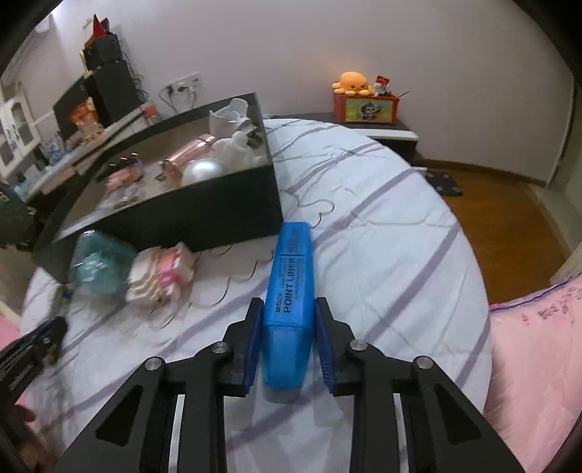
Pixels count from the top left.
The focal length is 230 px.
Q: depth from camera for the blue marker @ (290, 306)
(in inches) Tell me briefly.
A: Looks like 4.1 in.
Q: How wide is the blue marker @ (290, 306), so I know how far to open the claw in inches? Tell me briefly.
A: 0.9 in, roughly.
